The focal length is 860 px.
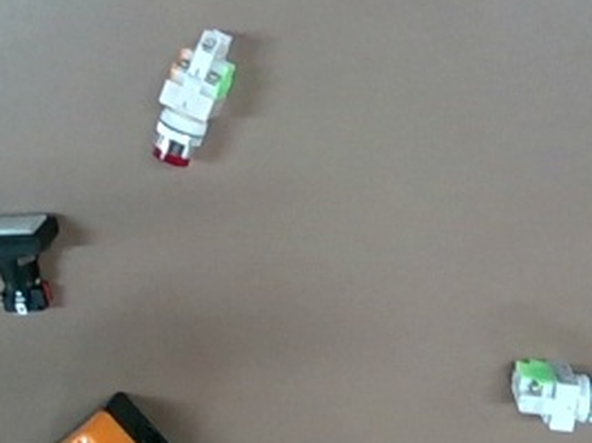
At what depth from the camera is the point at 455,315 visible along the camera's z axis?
54.4 cm

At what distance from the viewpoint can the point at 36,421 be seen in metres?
0.600

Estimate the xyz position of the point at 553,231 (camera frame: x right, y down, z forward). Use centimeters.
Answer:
(15.9, 0.6, 52.3)

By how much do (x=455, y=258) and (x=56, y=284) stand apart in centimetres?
26.0

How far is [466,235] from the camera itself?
531 mm

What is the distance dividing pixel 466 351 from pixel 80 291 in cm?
25.3

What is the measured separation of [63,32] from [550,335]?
1.177 feet

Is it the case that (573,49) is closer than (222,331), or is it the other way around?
(573,49)

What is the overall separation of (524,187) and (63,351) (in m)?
0.319

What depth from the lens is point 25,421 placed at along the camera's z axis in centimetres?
60.1

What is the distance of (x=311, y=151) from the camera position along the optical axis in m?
0.531

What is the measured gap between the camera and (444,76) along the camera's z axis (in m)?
0.509

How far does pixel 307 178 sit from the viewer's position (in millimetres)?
535

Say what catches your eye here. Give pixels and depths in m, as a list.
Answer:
- black-bodied button (18, 255): 0.536 m
- white-green part without red cap (566, 395): 0.509 m

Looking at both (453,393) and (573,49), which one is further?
(453,393)

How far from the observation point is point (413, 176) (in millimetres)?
526

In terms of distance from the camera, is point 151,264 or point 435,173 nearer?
point 435,173

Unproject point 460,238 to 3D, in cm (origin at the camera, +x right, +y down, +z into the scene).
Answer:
(10.3, 1.0, 53.2)
